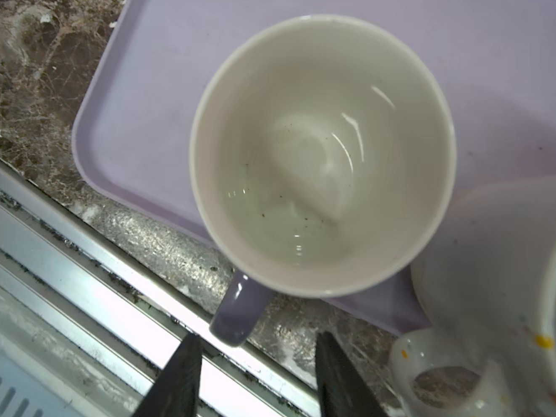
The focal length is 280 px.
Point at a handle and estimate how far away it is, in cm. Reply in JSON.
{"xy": [243, 303], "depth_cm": 10.4}
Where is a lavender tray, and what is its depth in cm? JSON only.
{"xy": [537, 46], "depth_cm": 17.6}
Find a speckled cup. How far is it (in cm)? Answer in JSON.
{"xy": [537, 270], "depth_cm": 8.5}
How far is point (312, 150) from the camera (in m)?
0.163
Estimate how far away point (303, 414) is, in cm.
17.5
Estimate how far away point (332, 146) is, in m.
0.158
